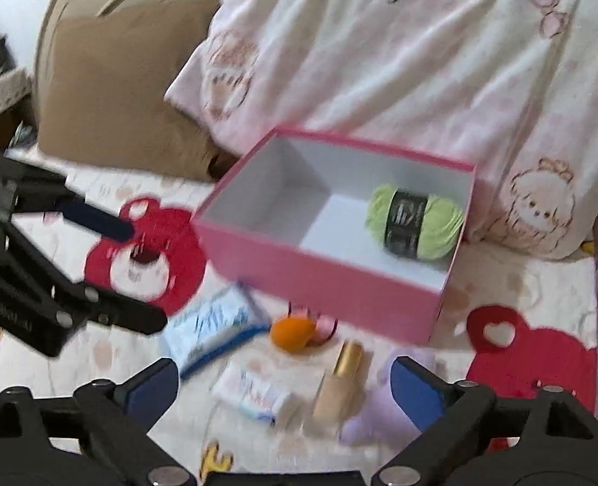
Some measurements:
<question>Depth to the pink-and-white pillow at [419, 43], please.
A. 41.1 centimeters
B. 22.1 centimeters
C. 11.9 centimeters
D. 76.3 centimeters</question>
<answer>A</answer>
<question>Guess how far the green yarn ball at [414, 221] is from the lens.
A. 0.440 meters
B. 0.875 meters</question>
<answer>A</answer>
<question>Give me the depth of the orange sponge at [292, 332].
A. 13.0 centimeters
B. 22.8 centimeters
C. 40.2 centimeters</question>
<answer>C</answer>
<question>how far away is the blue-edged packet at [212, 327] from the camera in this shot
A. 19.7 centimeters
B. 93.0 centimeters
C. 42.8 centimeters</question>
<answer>C</answer>
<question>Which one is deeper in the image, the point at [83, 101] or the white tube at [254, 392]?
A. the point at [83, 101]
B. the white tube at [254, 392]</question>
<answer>A</answer>
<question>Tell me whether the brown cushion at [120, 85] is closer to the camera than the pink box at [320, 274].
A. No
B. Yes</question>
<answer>A</answer>
